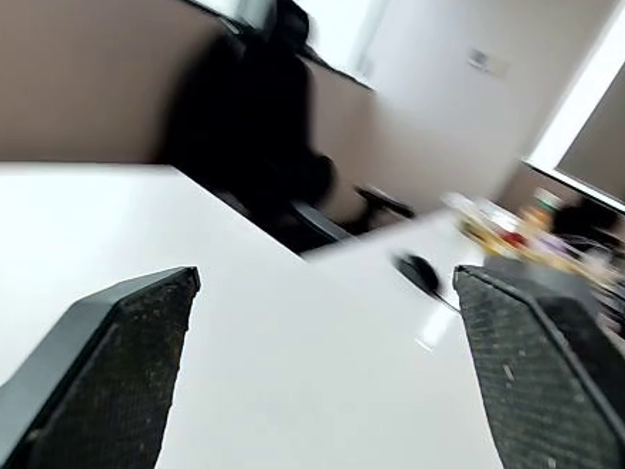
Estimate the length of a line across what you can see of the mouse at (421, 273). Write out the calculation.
Physical size: about 8.3 cm
Edges: (400, 255), (440, 289)
Size in the image = sqrt((440 - 400)^2 + (289 - 255)^2) = 52 px
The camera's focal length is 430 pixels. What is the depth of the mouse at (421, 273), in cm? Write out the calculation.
Depth = focal length * physical size / size in the image = 430 * 8.3 / 52 = 68.6 cm
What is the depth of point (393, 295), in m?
0.620
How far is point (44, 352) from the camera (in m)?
0.062
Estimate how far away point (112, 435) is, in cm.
6.6
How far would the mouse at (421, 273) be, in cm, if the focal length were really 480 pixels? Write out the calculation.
Depth = focal length * physical size / size in the image = 480 * 8.3 / 52 = 76.6 cm
